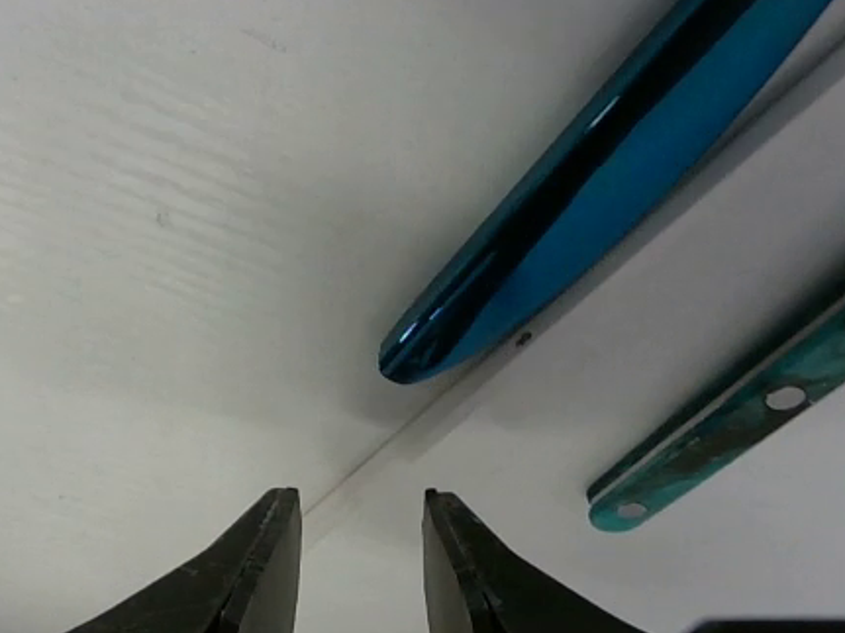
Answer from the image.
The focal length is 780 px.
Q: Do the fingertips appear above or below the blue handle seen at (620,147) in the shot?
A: Below.
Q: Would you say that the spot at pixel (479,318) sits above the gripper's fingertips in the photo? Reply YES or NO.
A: YES.
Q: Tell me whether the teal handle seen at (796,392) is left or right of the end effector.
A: Right.
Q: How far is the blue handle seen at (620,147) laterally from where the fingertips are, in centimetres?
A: Right: 3 cm.
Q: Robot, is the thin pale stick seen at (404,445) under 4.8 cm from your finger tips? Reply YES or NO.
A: YES.
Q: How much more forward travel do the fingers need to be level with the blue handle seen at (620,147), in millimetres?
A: 10 mm.
